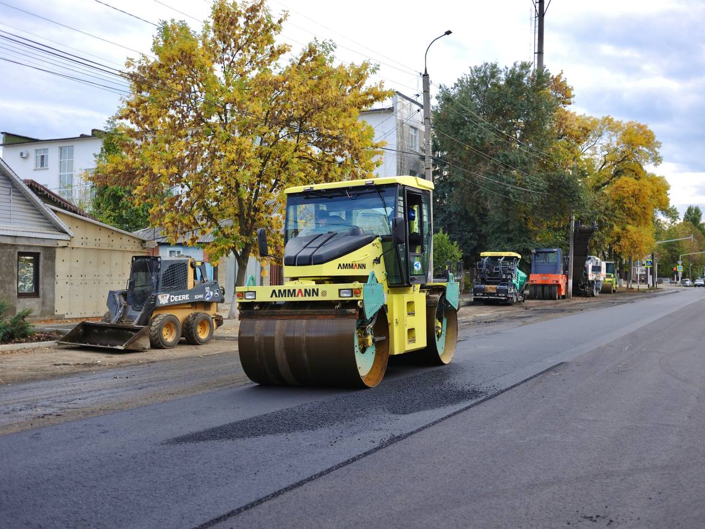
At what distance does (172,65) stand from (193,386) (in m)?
13.5

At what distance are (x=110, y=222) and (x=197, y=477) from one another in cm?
3218

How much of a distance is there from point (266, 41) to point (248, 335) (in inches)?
549

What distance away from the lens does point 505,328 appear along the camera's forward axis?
19.6 metres

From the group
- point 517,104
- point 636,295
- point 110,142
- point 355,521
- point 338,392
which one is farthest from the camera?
point 636,295

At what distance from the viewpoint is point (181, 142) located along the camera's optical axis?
1873cm

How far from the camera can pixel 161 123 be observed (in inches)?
779

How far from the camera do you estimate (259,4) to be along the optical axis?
66.3ft

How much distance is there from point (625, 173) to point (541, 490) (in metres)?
51.7

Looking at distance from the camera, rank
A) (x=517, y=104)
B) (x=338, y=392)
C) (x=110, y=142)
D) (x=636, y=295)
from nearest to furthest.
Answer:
(x=338, y=392) → (x=110, y=142) → (x=517, y=104) → (x=636, y=295)

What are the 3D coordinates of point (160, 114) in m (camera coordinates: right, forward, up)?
(-5.79, 19.94, 4.51)

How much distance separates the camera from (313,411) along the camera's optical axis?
25.2 ft

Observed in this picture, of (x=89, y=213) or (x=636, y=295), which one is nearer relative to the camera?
(x=89, y=213)

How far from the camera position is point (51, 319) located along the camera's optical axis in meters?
20.9

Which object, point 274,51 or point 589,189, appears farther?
point 589,189

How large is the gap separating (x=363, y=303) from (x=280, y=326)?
46.1 inches

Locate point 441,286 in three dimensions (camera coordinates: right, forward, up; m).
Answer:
(1.56, 11.61, -0.38)

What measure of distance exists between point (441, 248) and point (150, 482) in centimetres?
2883

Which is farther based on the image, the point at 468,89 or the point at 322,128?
the point at 468,89

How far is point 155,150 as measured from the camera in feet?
62.2

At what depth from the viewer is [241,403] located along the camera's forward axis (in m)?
8.16

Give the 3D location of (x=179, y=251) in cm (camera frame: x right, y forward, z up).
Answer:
(-855, 3273, 65)

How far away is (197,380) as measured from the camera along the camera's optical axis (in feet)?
33.4
